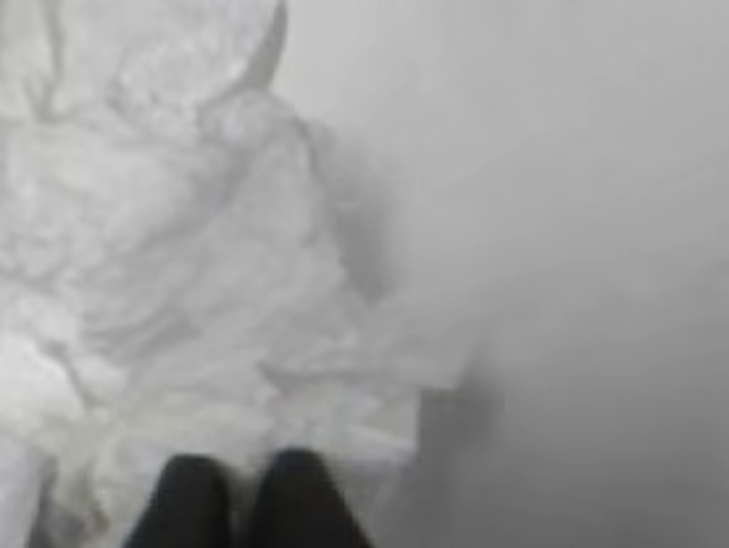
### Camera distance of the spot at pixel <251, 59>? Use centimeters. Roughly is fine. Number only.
16

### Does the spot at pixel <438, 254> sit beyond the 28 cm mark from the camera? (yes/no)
no

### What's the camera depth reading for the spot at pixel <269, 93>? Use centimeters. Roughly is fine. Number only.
16

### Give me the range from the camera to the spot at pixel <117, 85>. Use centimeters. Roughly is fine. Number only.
16

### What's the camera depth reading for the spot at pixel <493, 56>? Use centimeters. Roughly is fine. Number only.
16

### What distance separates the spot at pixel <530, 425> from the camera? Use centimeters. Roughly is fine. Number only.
16

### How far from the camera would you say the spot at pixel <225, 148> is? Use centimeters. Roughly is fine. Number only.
15

